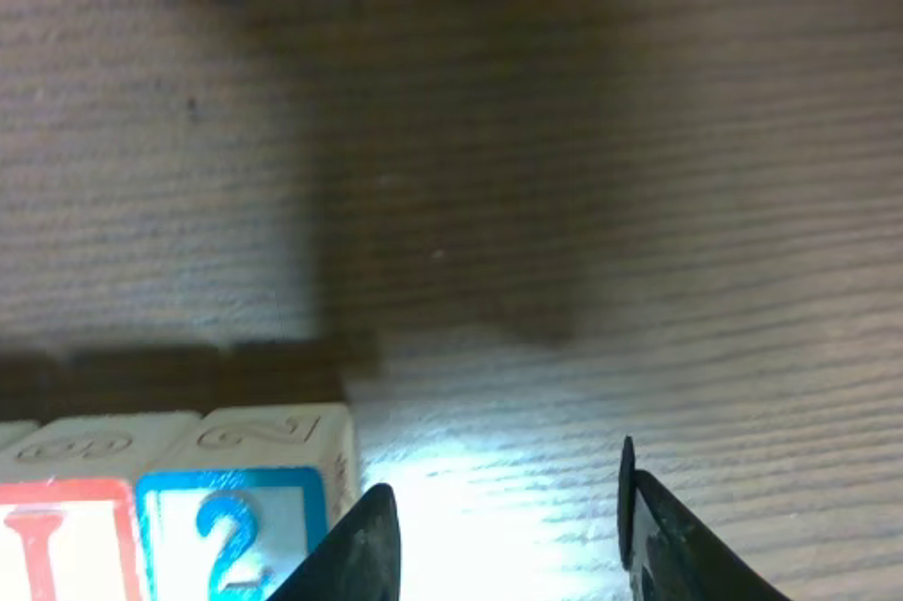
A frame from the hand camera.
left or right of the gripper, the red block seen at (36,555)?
Left!
